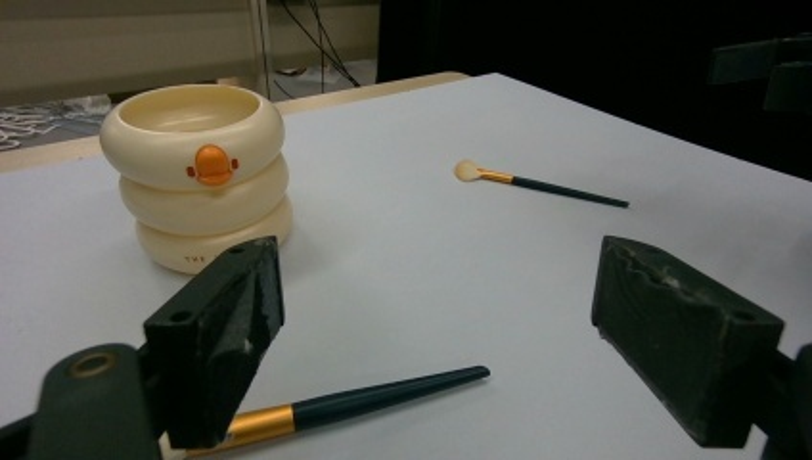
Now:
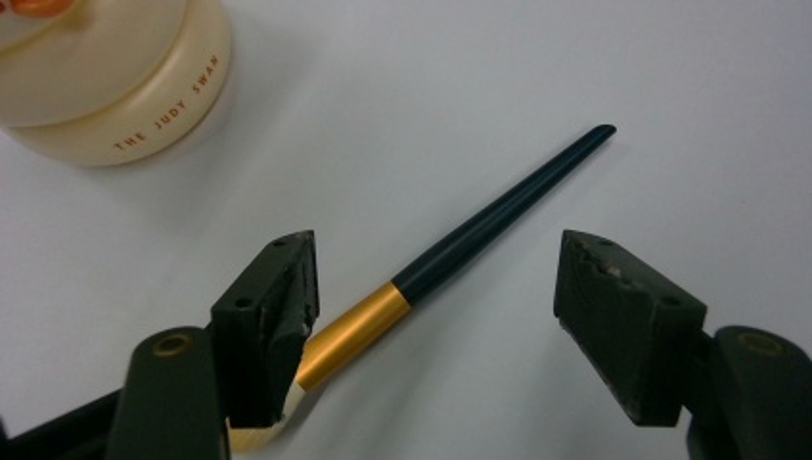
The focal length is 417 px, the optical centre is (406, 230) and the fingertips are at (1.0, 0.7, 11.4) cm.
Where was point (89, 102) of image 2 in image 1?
[191, 228]
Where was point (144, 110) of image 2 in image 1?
[214, 247]
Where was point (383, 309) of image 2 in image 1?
[274, 418]
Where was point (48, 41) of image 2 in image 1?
[197, 196]
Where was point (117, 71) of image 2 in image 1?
[217, 221]
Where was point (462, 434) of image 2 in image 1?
out of view
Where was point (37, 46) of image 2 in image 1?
[190, 195]
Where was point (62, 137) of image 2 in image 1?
[160, 240]
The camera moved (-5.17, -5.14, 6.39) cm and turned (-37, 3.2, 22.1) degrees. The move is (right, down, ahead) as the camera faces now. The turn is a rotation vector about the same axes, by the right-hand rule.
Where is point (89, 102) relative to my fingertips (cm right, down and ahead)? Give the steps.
Match in image 1: (191, 228)
Lens distortion: small
Corrected for the turn = (191, 228) rotated by (37, -3.2, -22.1) degrees = (81, 34)
Parallax in y = 34 - 102 = -68 px
Pixels from centre = 34 - 230 = -196 px
Depth = (focal length * move down - pixels from centre * move ahead) / parallax = (417 * (-5.14) - (-196) * 6.39) / (-68) = (-2143.38 - (-1252.44)) / (-68) = -890.94 / (-68) = 13.1 cm
Right of the camera ≈ -10.1 cm
Down from the camera ≈ -4.1 cm
Offset = (right, down, depth) - fingertips = (-10.1, -4.1, 13.1) - (1.0, 0.7, 11.4) = (-11.1, -4.8, 1.7) cm
Between the fingers? no
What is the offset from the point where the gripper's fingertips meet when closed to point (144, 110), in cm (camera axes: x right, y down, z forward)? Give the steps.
Match in image 1: (214, 247)
Lens distortion: small
Corrected for the turn = (214, 247) rotated by (37, -3.2, -22.1) degrees = (122, 46)
Parallax in y = 46 - 110 = -64 px
Pixels from centre = 46 - 230 = -184 px
Depth = (focal length * move down - pixels from centre * move ahead) / parallax = (417 * (-5.14) - (-184) * 6.39) / (-64) = (-2143.38 - (-1175.76)) / (-64) = -967.62 / (-64) = 15.1 cm
Right of the camera = (x - centre x) * depth / focal length = (144 - 406) * 15.1 / 417 = -9.5 cm
Down from the camera = (y - centre y) * depth / focal length = (110 - 230) * 15.1 / 417 = -4.3 cm
Offset = (right, down, depth) - fingertips = (-9.5, -4.3, 15.1) - (1.0, 0.7, 11.4) = (-10.5, -5.0, 3.7) cm
Between the fingers? no
